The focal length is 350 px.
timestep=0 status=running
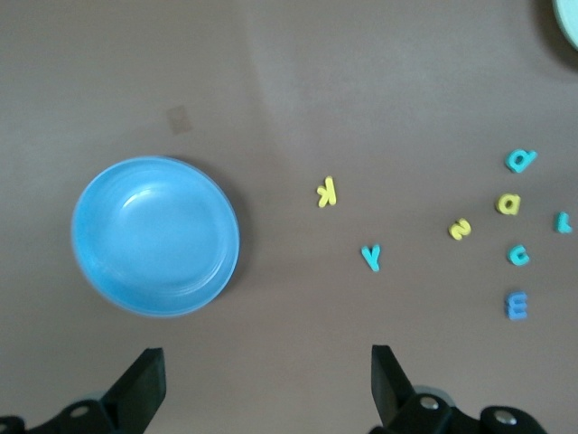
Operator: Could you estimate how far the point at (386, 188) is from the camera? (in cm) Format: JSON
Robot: {"estimate_cm": 43.4}
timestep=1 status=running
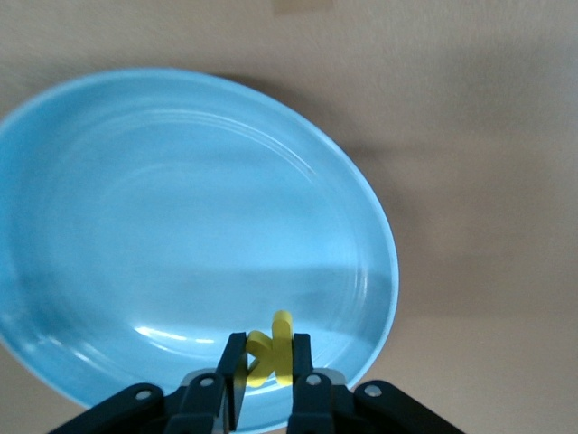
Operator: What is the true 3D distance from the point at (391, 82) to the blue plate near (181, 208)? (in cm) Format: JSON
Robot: {"estimate_cm": 10.9}
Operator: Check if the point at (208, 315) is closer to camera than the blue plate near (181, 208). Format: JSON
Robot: {"estimate": false}
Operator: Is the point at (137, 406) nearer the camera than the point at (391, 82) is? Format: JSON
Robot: {"estimate": true}
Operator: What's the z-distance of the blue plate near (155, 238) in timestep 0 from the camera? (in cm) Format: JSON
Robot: {"estimate_cm": 43.7}
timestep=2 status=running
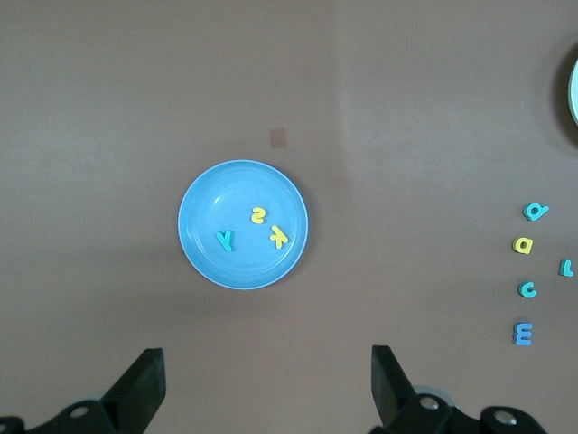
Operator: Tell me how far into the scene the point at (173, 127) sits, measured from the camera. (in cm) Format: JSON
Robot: {"estimate_cm": 54.3}
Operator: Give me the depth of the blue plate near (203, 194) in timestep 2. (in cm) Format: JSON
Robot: {"estimate_cm": 53.8}
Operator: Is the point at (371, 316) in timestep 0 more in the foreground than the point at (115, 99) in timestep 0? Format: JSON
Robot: {"estimate": false}
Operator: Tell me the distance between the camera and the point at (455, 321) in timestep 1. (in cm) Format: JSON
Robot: {"estimate_cm": 19.5}
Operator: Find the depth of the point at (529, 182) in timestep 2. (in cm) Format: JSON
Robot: {"estimate_cm": 53.8}
